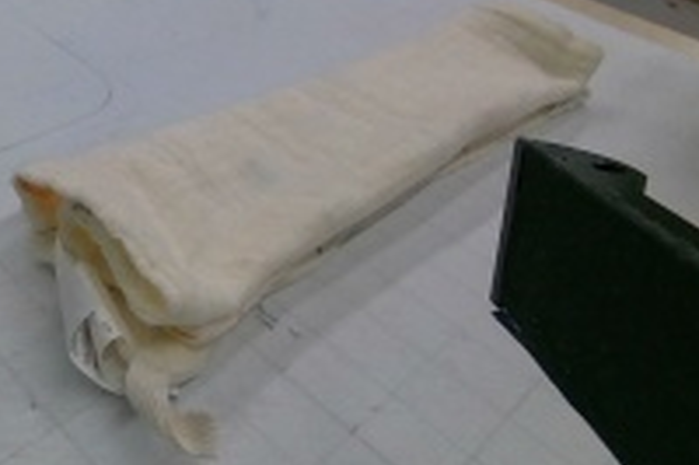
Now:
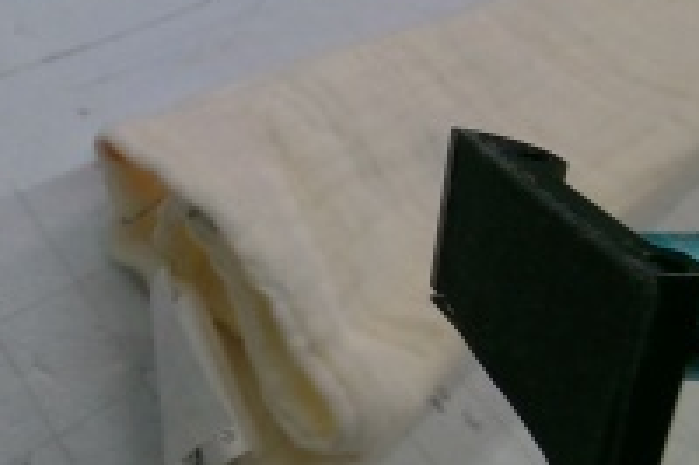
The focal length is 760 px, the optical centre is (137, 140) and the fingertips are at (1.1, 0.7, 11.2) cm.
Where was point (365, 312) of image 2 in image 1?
[204, 264]
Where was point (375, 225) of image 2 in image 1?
[210, 216]
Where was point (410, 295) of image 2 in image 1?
[235, 251]
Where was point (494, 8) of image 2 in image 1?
[300, 85]
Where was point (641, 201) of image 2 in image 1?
[396, 181]
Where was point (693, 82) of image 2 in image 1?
[442, 111]
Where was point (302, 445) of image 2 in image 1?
[151, 323]
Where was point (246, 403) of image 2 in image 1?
[121, 316]
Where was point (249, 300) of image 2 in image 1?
[113, 248]
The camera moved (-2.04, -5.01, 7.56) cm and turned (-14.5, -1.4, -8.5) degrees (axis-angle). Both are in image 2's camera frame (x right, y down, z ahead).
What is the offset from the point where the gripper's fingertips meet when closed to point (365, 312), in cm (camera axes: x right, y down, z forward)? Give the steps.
In image 1: (204, 264)
Lens distortion: small
Without the rotation = (204, 264) rotated by (14.5, 1.4, 8.5) degrees = (217, 81)
Shift in y = 81 − 312 = -231 px
Pixels from centre = 81 − 140 = -59 px
Depth = (focal length × move down − pixels from centre × move ahead) ÷ shift = (760 × (-5.01) − (-59) × 7.56) ÷ (-231) = (-3807.6 − (-446.04)) ÷ (-231) = -3361.56 ÷ (-231) = 14.6 cm
Right of the camera = (x − centre x) × depth ÷ focal length = (365 − 137) × 14.6 ÷ 760 = 4.4 cm
Down from the camera = (y − centre y) × depth ÷ focal length = (312 − 140) × 14.6 ÷ 760 = 3.3 cm
Offset = (right, down, depth) − fingertips = (4.4, 3.3, 14.6) − (1.1, 0.7, 11.2) = (3.3, 2.6, 3.4) cm
Would closing now pinch that exact spot? no
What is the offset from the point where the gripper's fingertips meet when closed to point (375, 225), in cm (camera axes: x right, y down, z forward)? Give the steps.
In image 1: (210, 216)
Lens distortion: small
Without the rotation = (210, 216) rotated by (14.5, 1.4, 8.5) degrees = (231, 35)
Shift in y = 35 − 225 = -190 px
Pixels from centre = 35 − 140 = -105 px
Depth = (focal length × move down − pixels from centre × move ahead) ÷ shift = (760 × (-5.01) − (-105) × 7.56) ÷ (-190) = (-3807.6 − (-793.8)) ÷ (-190) = -3013.8 ÷ (-190) = 15.9 cm
Right of the camera = (x − centre x) × depth ÷ focal length = (375 − 137) × 15.9 ÷ 760 = 5.0 cm
Down from the camera = (y − centre y) × depth ÷ focal length = (225 − 140) × 15.9 ÷ 760 = 1.8 cm
Offset = (right, down, depth) − fingertips = (5.0, 1.8, 15.9) − (1.1, 0.7, 11.2) = (3.9, 1.1, 4.7) cm
Would closing now pinch that exact spot? no
